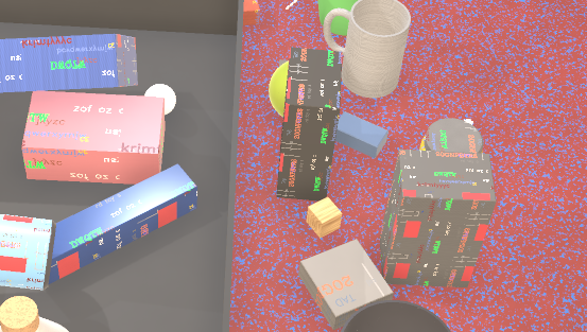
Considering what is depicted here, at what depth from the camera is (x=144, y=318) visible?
49.91 inches

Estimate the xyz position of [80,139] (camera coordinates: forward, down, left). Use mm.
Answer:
(1347, -31, 249)

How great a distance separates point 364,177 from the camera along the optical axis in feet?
4.67

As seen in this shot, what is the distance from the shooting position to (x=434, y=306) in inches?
51.59

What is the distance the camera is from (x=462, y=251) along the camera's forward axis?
4.183ft

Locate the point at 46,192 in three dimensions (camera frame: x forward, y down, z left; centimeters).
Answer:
(136.9, 3.1, 29.3)

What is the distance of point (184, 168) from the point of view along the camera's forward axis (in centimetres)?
140.9

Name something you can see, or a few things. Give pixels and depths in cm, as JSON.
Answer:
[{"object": "box", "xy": [93, 137], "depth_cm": 135.0}, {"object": "cube", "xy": [324, 216], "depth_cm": 134.4}, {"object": "mug", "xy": [368, 51], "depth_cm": 145.0}]

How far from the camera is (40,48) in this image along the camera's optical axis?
1.25 m

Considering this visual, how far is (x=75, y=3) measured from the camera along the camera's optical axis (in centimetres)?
152.1

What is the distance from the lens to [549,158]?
146.7 cm
